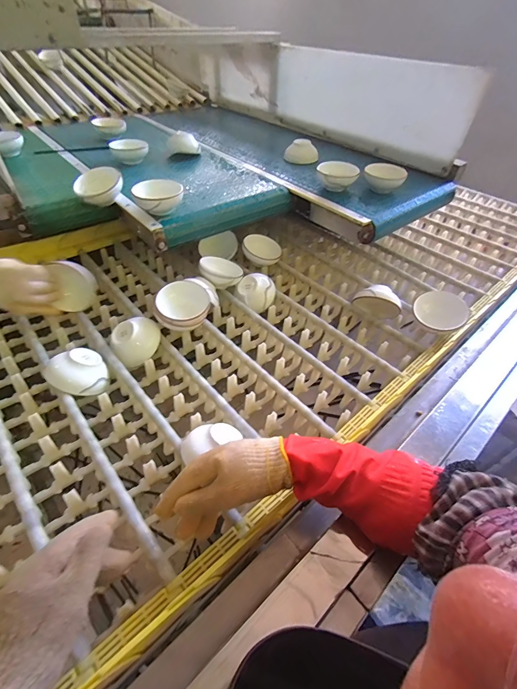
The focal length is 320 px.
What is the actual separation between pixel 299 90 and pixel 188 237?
32.80 inches

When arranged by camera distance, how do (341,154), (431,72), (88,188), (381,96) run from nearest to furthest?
(88,188) → (431,72) → (381,96) → (341,154)

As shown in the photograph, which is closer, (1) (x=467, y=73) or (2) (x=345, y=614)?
(2) (x=345, y=614)

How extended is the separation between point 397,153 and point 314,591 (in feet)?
3.740

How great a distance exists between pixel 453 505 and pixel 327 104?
130.4cm

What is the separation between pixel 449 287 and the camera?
0.852 meters

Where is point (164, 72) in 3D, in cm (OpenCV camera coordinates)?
(-46.8, -135.3, 160.6)

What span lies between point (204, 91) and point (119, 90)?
382 millimetres

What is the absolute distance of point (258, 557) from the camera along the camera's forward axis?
0.405m

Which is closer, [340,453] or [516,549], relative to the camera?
[516,549]

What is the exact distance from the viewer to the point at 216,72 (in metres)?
1.424

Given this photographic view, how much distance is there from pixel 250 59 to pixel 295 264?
3.101 ft

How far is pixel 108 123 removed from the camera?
3.649ft

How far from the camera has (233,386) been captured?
25.19 inches

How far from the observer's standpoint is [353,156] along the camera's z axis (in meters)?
1.111

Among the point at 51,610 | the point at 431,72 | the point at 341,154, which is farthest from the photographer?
the point at 341,154

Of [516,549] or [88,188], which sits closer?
[516,549]

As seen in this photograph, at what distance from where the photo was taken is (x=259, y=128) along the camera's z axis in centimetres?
133.8

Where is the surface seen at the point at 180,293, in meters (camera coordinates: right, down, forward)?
(-0.168, -0.111, 0.699)

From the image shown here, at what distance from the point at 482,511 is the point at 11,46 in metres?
1.291

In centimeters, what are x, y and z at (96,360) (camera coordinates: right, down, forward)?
(-30.8, 2.9, 61.4)

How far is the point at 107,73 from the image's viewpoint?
1.586 m

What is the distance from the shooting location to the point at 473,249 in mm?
987
